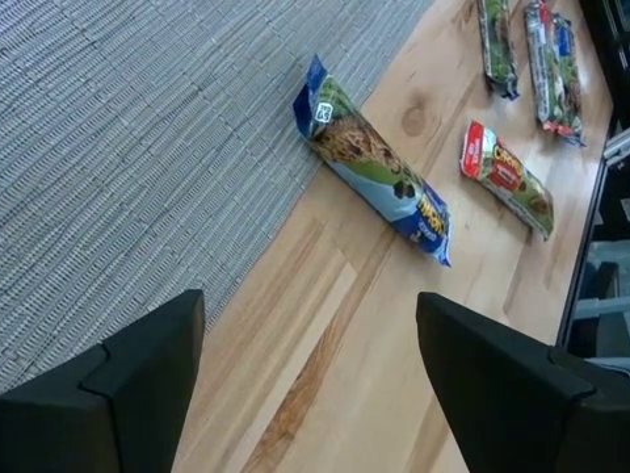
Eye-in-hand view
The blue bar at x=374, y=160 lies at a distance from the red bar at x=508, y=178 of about 14.8 cm.
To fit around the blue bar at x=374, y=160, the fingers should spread 2.7 cm.
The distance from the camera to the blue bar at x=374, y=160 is 20.0 cm.
